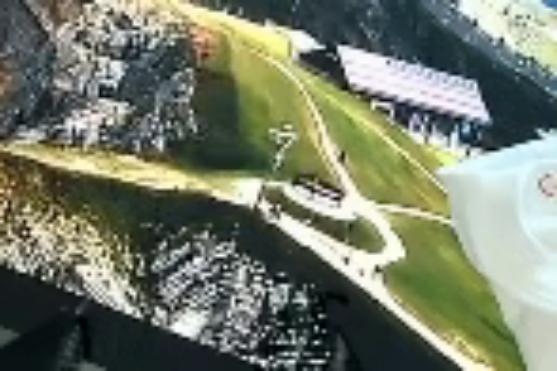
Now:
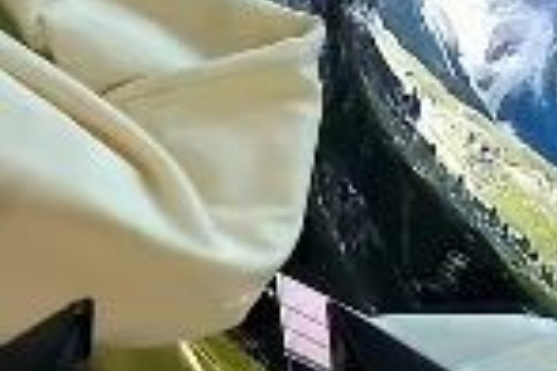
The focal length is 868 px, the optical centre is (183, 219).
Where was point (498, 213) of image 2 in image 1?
[537, 59]
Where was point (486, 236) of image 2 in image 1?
[530, 76]
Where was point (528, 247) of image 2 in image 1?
out of view
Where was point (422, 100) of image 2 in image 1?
out of view
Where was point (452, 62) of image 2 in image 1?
out of view
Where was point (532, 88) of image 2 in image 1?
out of view
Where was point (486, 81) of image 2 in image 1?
out of view
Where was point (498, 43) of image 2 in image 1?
out of view
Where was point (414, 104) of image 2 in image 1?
out of view
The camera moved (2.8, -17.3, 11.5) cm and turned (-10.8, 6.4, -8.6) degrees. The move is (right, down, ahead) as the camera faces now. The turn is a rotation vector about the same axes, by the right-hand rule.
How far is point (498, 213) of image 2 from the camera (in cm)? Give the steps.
Match in image 1: (537, 59)
Lens distortion: small
With the camera's turn undone = (537, 59) rotated by (10.8, -6.4, 8.6) degrees = (474, -58)
Shift in y = -58 - 213 = -271 px
Pixels from centre = -58 - 219 = -277 px
Depth = (focal length * move down - pixels from centre * move ahead) / shift = (868 * (-17.3) - (-277) * 11.5) / (-271) = (-15016.4 - (-3185.5)) / (-271) = -11830.9 / (-271) = 43.7 cm
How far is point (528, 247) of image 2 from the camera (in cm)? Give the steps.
Match in image 1: out of view, so can't triangulate
Depth by eye ≈ 44.3 cm
